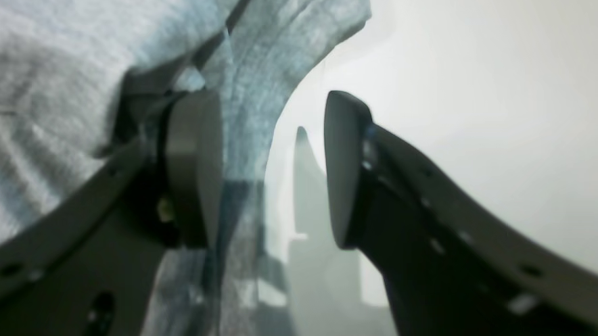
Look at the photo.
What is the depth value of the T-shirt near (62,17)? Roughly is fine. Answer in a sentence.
It's 11 centimetres away.

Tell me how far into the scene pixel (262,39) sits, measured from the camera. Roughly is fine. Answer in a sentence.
The depth is 15 centimetres.

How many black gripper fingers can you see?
I can see two black gripper fingers.

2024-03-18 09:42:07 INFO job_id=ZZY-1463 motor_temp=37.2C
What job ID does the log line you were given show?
ZZY-1463

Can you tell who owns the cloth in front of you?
No, I can't tell who owns the cloth from this photo.

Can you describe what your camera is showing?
Two black gripper fingers are held open over the edge of a rumpled, heathered grey cloth lying on a plain white surface.

